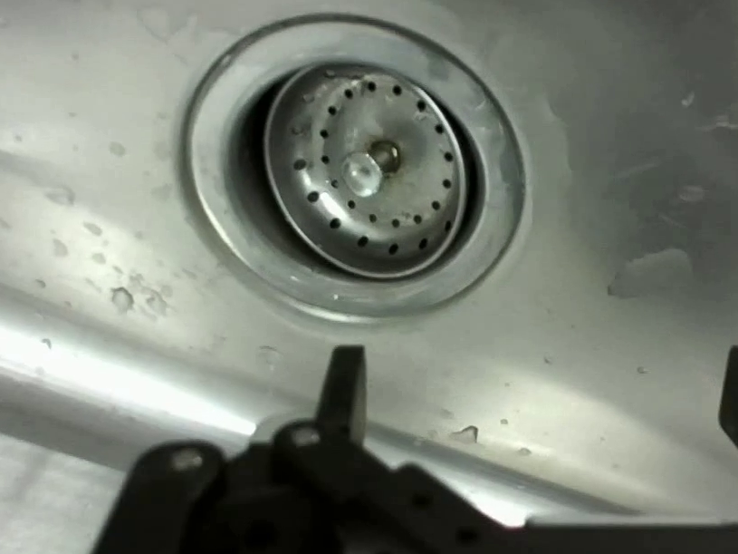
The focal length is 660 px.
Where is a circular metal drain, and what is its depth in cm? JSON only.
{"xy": [502, 177], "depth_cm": 21.6}
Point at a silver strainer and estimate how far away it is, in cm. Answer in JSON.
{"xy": [407, 177], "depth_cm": 23.1}
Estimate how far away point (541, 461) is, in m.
0.304
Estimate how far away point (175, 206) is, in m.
0.234
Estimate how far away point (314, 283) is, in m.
0.252
